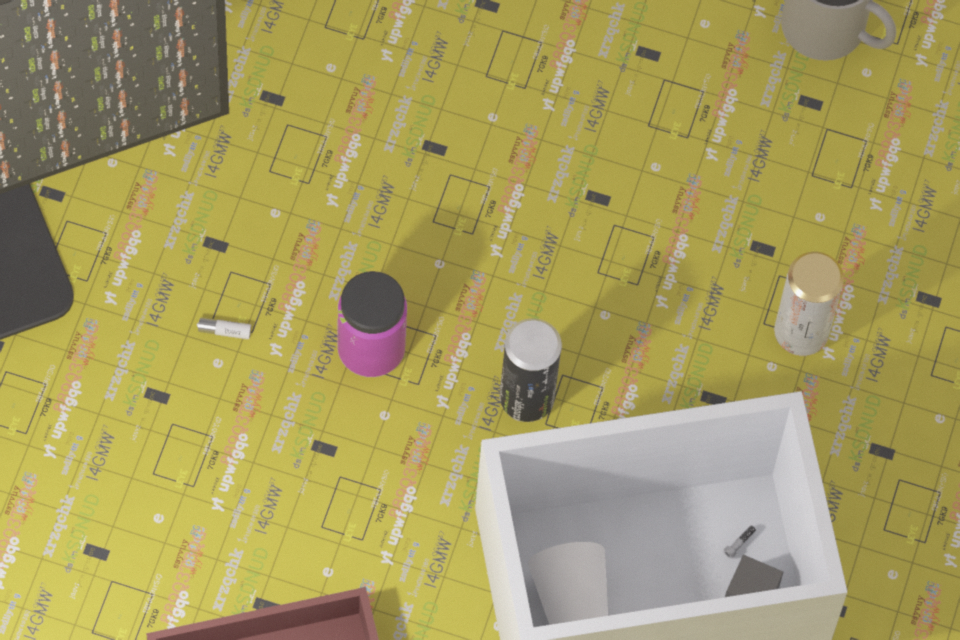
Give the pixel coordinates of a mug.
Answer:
[832, 26]

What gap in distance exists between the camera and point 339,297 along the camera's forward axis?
4.14 metres

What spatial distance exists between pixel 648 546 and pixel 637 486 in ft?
0.19

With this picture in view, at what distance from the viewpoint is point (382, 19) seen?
13.984 feet

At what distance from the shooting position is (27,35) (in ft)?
12.33

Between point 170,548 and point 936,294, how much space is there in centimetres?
79.0

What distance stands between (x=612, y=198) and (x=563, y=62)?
0.516ft

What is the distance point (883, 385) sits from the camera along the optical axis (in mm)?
4119

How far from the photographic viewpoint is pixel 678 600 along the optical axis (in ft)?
13.18

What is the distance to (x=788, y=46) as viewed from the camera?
426.6 centimetres

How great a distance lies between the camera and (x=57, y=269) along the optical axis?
162.44 inches

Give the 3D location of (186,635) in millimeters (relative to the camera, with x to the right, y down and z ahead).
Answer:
(-272, 292, 3943)

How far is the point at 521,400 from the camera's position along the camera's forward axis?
4039 millimetres

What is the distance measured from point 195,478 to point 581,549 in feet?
1.25

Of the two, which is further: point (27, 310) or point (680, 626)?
point (27, 310)

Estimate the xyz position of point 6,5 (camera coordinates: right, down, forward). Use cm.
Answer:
(-41.1, -27.3, 369.5)

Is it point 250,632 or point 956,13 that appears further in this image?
point 956,13
